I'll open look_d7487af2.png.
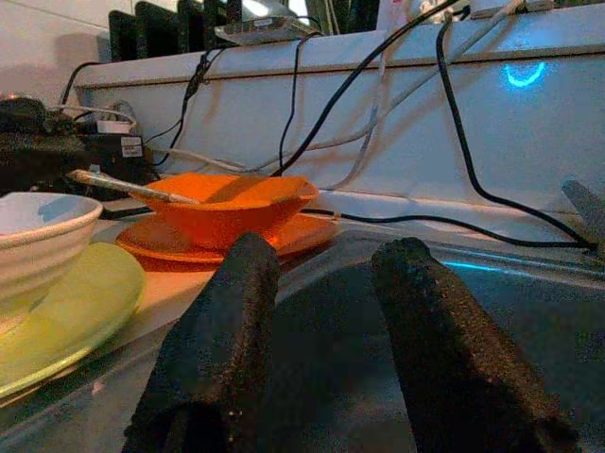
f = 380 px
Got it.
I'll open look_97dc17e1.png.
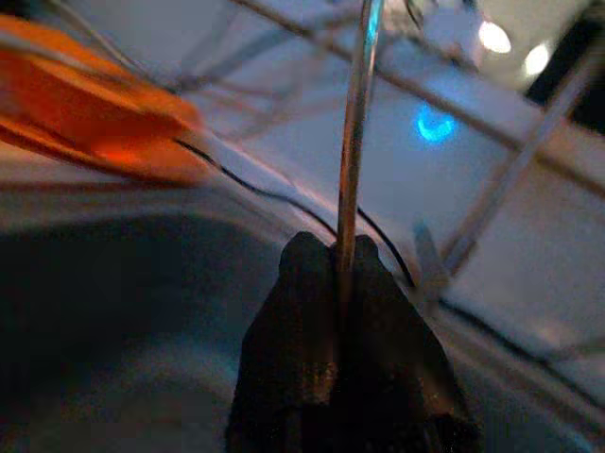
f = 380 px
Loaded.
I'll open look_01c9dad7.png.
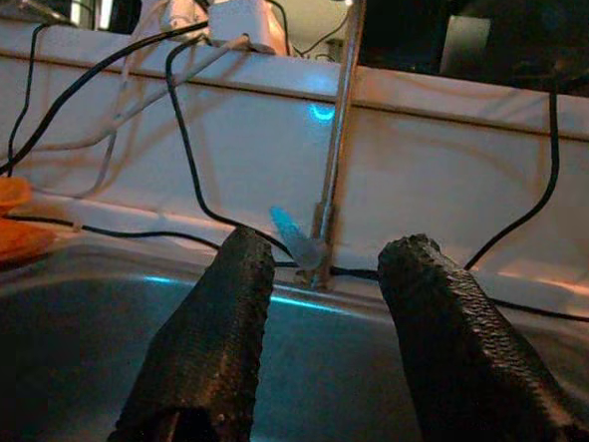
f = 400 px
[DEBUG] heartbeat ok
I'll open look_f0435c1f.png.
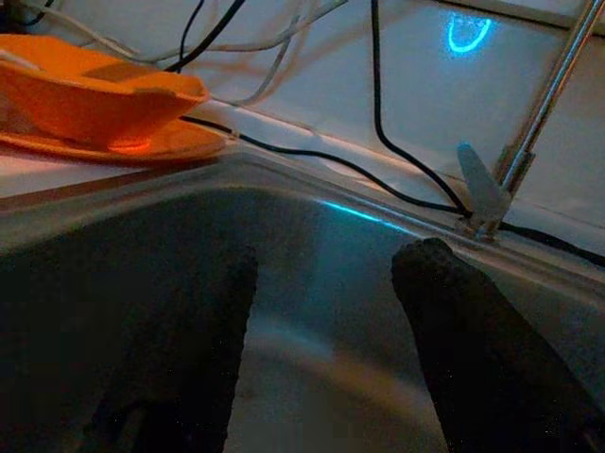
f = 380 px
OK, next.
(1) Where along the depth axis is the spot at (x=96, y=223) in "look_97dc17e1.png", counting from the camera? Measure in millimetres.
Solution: approximately 240mm
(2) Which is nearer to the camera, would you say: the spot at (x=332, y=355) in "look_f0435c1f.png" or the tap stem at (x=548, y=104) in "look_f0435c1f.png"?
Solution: the tap stem at (x=548, y=104) in "look_f0435c1f.png"
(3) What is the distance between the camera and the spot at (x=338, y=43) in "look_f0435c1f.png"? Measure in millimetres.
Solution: approximately 399mm
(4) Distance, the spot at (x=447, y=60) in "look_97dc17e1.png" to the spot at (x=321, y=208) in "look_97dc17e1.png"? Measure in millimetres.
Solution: approximately 209mm
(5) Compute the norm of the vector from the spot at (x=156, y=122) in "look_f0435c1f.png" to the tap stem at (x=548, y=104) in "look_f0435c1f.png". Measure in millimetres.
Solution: approximately 321mm
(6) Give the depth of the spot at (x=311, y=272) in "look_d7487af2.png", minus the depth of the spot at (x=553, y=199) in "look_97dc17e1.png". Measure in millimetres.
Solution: -55mm
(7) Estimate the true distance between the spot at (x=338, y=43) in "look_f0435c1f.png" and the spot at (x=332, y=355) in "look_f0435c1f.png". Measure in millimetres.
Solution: approximately 324mm
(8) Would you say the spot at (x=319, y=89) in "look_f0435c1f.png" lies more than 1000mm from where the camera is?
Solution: no
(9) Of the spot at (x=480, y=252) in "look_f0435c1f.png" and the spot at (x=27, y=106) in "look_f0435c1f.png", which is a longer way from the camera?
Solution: the spot at (x=480, y=252) in "look_f0435c1f.png"
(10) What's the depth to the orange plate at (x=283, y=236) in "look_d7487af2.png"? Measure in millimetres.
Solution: approximately 378mm
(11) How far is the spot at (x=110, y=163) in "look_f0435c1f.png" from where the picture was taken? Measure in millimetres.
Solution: approximately 282mm
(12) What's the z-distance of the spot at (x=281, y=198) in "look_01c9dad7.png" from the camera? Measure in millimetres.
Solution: approximately 444mm
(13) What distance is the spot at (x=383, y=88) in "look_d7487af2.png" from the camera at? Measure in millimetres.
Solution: approximately 453mm
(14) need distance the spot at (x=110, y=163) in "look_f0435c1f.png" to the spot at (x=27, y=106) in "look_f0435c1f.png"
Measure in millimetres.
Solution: approximately 66mm
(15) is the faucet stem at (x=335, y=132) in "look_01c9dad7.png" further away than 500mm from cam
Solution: no
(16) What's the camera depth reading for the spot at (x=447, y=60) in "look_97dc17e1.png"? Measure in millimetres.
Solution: approximately 385mm
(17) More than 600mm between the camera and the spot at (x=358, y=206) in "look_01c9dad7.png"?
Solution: no
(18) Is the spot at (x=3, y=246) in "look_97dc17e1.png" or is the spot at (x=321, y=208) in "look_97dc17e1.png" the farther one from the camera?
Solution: the spot at (x=321, y=208) in "look_97dc17e1.png"
